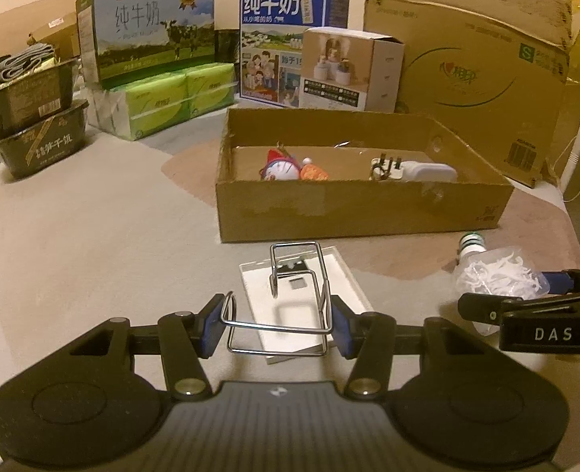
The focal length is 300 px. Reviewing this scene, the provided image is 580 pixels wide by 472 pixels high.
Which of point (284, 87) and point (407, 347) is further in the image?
point (284, 87)

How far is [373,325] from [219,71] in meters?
0.581

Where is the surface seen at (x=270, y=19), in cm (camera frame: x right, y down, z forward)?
(-3.6, -43.5, 48.7)

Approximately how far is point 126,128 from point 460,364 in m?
0.536

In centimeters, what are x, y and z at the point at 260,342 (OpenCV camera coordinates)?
(-2.0, 7.4, 19.6)

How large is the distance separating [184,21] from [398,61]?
1.351ft

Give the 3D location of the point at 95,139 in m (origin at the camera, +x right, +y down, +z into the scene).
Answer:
(-0.366, -0.179, 0.453)

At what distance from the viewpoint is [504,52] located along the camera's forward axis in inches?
12.73

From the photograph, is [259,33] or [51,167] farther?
[259,33]

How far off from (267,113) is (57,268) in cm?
32.8

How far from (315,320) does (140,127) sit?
42.7cm

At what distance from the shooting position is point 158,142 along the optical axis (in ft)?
1.437

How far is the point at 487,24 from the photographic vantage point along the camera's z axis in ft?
1.026

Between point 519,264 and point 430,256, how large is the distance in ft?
0.326

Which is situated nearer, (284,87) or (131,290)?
(131,290)

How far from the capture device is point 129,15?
35.1 centimetres

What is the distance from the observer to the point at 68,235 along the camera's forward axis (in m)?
0.259

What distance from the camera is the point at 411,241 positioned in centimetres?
28.6

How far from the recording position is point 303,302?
8.84 inches

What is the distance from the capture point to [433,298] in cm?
23.3

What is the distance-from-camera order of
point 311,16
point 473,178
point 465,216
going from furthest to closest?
1. point 311,16
2. point 473,178
3. point 465,216

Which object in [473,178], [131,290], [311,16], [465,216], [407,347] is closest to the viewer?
[407,347]

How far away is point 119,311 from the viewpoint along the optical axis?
0.658ft
